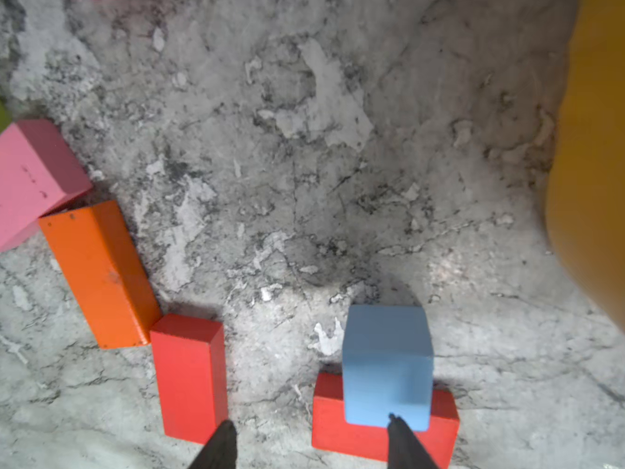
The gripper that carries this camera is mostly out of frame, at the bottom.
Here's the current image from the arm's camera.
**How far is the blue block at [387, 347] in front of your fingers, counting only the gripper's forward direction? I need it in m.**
0.019 m

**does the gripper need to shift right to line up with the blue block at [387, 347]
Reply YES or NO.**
YES

